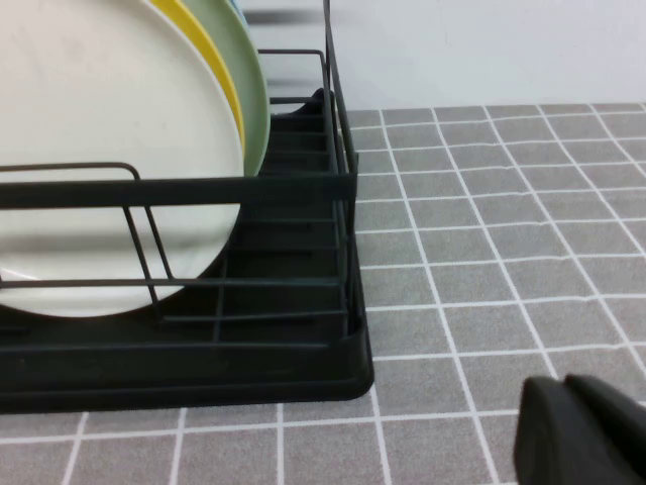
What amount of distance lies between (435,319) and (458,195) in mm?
142

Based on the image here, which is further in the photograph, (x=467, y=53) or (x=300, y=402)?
(x=467, y=53)

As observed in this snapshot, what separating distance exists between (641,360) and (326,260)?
0.627 ft

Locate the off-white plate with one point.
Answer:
[91,152]

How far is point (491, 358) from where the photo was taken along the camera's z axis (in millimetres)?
341

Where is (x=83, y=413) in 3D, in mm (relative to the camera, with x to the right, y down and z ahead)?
(-119, 79, 310)

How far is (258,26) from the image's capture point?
20.15 inches

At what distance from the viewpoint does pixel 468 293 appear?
15.14 inches

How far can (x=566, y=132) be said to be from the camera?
0.549 m

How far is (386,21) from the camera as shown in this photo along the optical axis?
52.1cm

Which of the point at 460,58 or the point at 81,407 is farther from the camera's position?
the point at 460,58

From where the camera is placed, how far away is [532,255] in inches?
16.32

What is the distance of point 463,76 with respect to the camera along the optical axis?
555 millimetres

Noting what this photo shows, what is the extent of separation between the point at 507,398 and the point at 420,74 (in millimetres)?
333

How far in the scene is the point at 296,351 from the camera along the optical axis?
1.010ft

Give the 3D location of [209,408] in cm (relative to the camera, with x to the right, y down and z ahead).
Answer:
(-5.7, 7.8, 31.4)

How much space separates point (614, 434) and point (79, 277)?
0.297 metres
